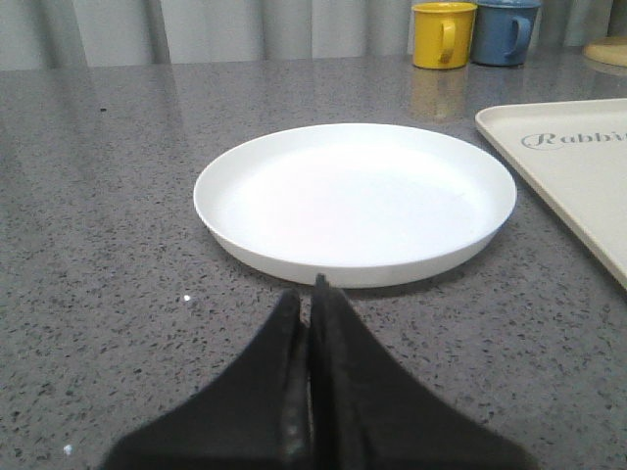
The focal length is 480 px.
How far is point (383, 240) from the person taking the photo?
256 mm

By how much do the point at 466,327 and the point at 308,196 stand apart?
13.9cm

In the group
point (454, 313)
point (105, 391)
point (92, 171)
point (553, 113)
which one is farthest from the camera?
point (553, 113)

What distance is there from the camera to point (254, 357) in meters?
0.085

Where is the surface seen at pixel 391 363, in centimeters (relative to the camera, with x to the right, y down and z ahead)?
(1.3, 2.6, 8.3)

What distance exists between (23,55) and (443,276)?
2.240 feet

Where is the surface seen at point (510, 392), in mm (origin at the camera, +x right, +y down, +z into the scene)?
(69, 63, 170)

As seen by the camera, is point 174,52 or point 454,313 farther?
point 174,52

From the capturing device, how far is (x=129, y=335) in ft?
0.665

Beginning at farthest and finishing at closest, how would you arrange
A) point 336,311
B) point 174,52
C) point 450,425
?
point 174,52, point 336,311, point 450,425

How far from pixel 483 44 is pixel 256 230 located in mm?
451

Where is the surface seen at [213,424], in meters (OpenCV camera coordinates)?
(-0.013, 0.027, 0.063)

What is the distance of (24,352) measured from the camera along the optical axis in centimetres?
19.7

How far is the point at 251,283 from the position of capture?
0.758ft

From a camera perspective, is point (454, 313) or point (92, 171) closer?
point (454, 313)

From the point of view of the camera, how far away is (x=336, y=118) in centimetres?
44.9

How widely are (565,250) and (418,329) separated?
0.100 metres

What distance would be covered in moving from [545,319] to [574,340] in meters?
0.014

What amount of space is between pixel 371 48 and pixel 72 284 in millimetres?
561

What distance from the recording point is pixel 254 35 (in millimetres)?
664

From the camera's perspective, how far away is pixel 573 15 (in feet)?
2.200

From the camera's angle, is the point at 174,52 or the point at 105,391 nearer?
the point at 105,391

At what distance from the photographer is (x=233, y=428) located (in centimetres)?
6.2
